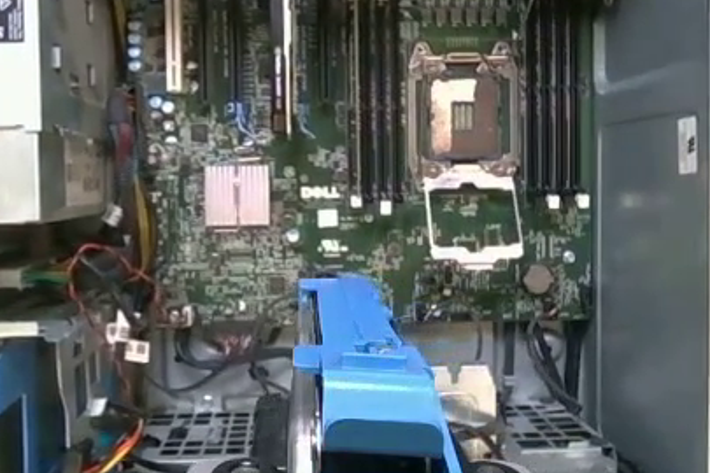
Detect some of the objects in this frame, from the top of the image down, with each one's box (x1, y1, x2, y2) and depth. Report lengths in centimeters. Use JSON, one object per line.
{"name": "black RAM slot", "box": [522, 2, 542, 194], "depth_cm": 49.2}
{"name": "CPU socket", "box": [408, 42, 521, 180], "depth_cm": 49.0}

